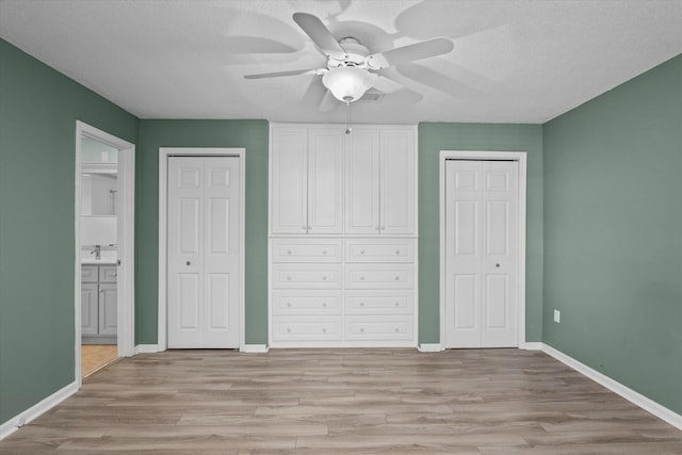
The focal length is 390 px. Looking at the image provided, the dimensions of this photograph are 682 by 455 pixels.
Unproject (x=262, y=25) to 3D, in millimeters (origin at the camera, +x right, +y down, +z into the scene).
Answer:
(-451, -1165, 2230)

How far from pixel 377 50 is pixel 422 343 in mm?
3012

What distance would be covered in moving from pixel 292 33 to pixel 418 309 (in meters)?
3.03

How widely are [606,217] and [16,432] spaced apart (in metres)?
4.64

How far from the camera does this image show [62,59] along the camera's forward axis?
271cm

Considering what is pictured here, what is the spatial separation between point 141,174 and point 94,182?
47.0 inches

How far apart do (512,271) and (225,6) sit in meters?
3.74

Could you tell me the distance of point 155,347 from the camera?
4141 millimetres

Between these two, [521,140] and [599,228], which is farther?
[521,140]

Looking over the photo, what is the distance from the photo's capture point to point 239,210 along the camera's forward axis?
4164 millimetres

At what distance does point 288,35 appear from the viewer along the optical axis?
7.72 feet

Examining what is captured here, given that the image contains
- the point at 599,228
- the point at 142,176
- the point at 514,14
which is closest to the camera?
the point at 514,14

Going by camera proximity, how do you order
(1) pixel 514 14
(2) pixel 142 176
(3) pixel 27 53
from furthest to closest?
(2) pixel 142 176, (3) pixel 27 53, (1) pixel 514 14

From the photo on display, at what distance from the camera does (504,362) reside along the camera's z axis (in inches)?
151

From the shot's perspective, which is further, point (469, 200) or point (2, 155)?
point (469, 200)

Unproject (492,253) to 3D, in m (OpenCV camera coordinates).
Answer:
(1.68, 0.28, 4.28)

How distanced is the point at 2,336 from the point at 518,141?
4.76 m

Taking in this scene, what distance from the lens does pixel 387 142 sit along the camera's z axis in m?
4.27

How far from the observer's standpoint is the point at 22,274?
8.42ft

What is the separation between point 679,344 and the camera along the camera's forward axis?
2.63m

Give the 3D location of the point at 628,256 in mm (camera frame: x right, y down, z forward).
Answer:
(2281, 229, 3080)

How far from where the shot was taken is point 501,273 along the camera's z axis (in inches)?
169

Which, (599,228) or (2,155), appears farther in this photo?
(599,228)
